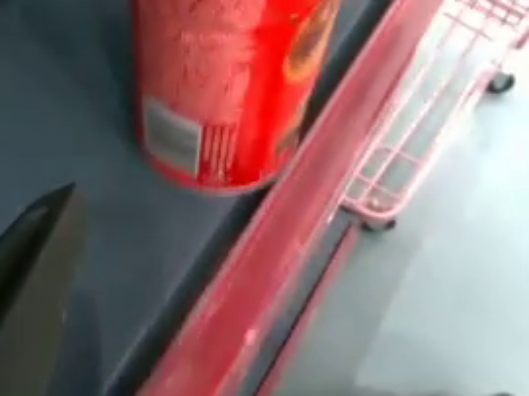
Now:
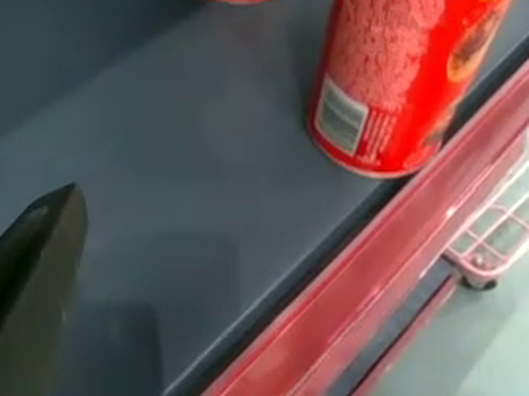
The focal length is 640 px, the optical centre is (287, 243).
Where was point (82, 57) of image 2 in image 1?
out of view
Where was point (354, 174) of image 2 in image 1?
[205, 194]
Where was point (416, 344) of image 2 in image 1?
[330, 297]
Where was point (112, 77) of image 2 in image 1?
out of view
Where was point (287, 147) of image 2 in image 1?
[123, 179]
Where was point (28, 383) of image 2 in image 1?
on the gripper
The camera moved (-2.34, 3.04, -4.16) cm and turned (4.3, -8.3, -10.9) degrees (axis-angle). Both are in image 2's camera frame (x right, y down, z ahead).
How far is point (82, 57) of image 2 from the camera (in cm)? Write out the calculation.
Same point in image 1: out of view, so can't triangulate
Depth by eye ≈ 31.1 cm
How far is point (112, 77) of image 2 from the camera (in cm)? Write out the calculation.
Same point in image 1: out of view, so can't triangulate
Depth by eye ≈ 30.7 cm
